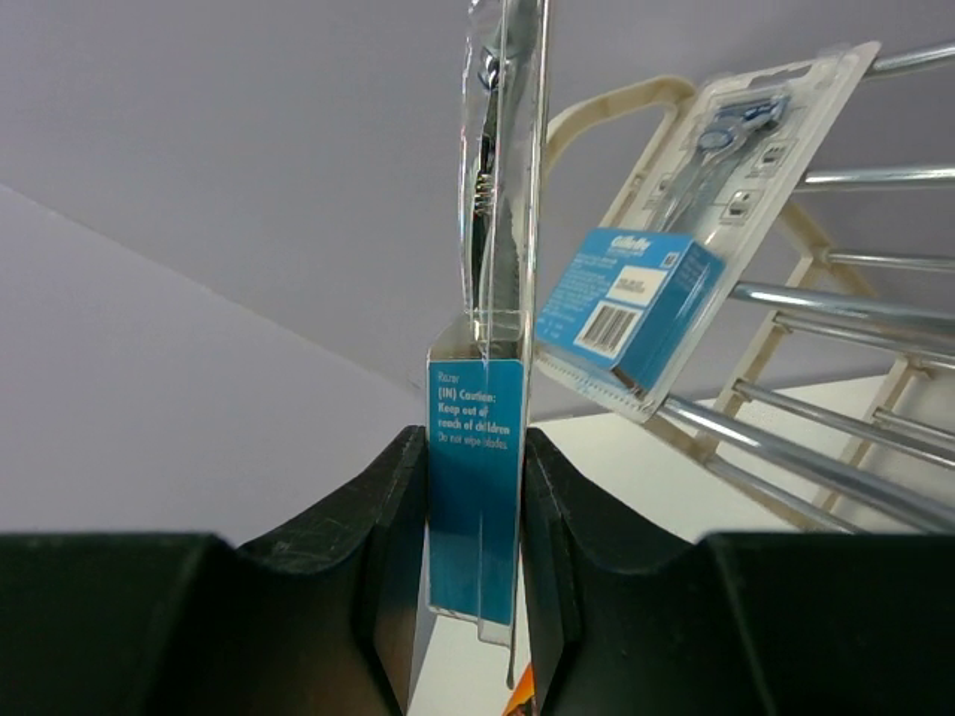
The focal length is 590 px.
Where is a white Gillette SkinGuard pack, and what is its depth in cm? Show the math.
Pixel: (714, 193)
Edges: (579, 393), (782, 66)
Span in pixels = sqrt((782 - 579)^2 + (393 - 66)^2) = 385 px
Real span: about 19.8 cm
Distance = focal length * real span / span in pixels = 590 * 19.8 / 385 = 30.3 cm
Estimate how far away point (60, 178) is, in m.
0.657
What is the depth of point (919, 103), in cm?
31.7
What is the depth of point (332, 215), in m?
0.584
